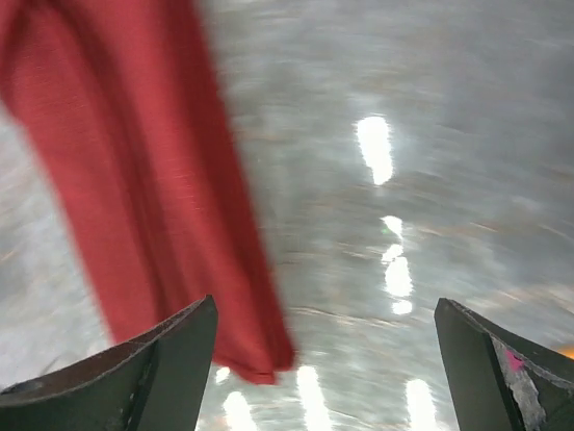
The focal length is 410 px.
Q: Check: the cloth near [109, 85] lies to the left of the end effector?
A: yes
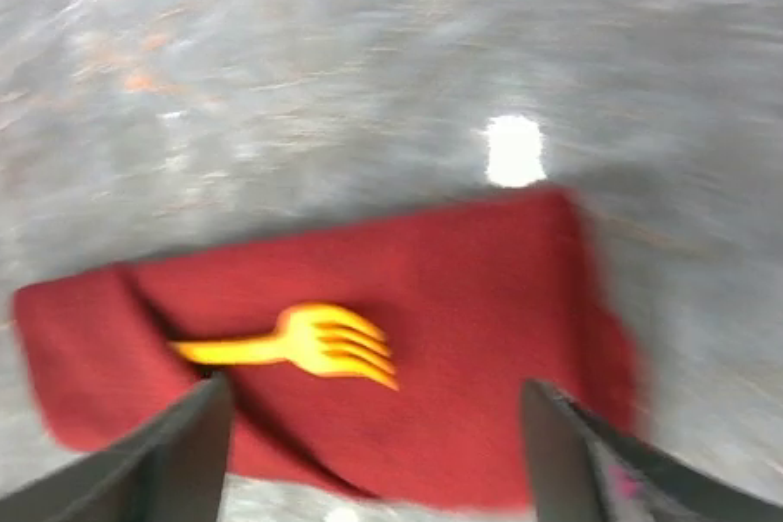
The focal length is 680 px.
Q: Check: the gold fork lies to the left of the end effector?
A: yes
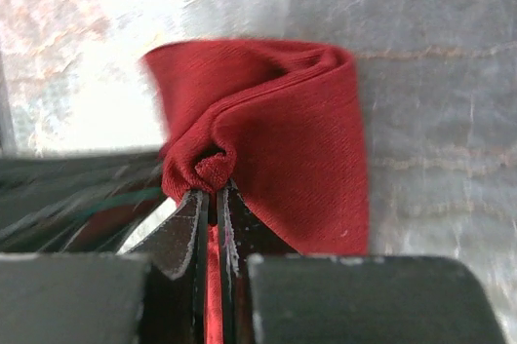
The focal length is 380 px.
Q: Check: the cloth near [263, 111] lies to the left of the end effector?
A: no
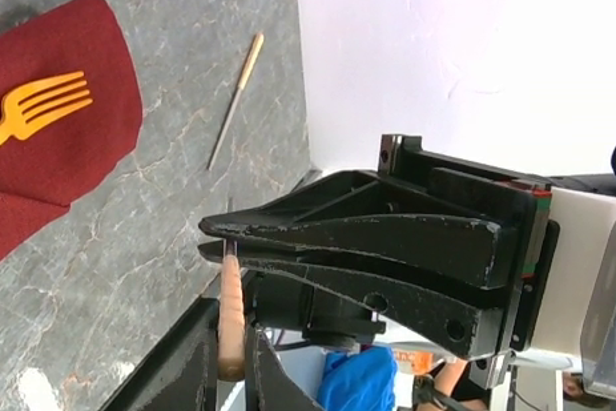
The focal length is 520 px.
Q: Check: the gold fork lies to the left of the end effector?
A: yes
